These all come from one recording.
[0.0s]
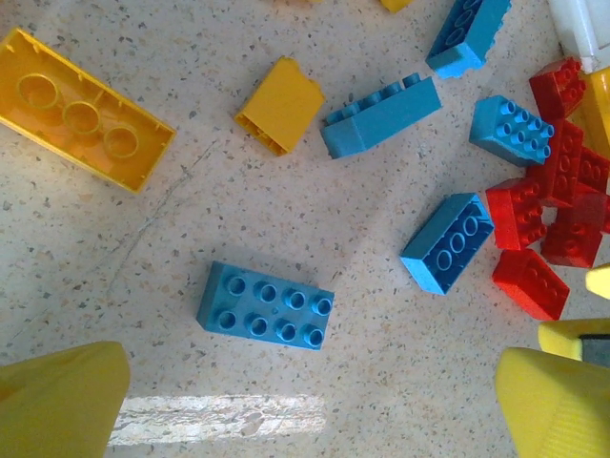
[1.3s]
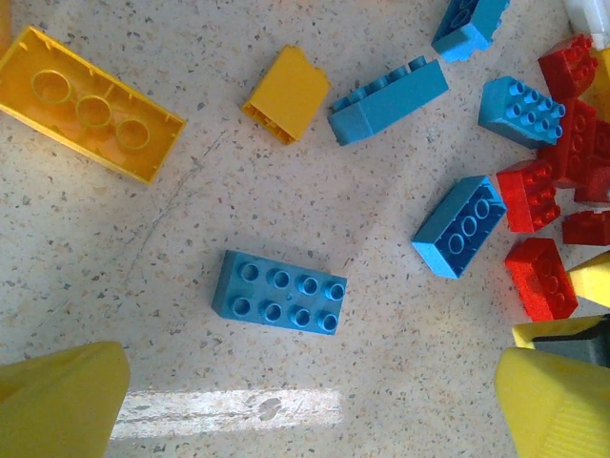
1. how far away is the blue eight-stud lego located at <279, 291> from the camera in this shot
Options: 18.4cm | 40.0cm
18.4cm
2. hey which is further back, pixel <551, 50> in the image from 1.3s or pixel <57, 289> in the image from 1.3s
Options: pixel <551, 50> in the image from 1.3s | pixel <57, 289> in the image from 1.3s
pixel <551, 50> in the image from 1.3s
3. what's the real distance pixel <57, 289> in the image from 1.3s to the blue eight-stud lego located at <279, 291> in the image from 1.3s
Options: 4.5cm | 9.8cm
9.8cm
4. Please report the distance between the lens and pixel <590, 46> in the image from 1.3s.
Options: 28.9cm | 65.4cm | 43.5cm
28.9cm
